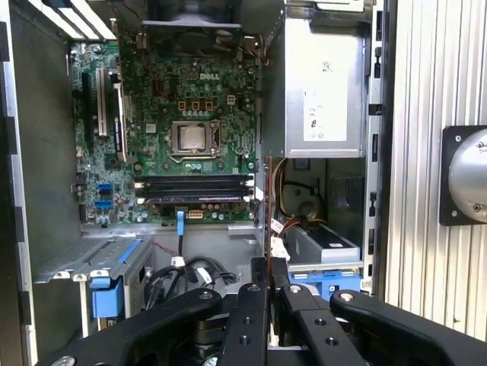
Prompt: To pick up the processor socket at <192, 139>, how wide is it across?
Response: 5.0 cm

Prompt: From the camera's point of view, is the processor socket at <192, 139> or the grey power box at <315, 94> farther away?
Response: the processor socket

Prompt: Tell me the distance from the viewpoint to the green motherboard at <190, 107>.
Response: 41.3 cm

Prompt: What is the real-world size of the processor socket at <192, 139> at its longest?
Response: 7.2 cm

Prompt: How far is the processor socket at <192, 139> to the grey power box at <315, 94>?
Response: 19.0 cm

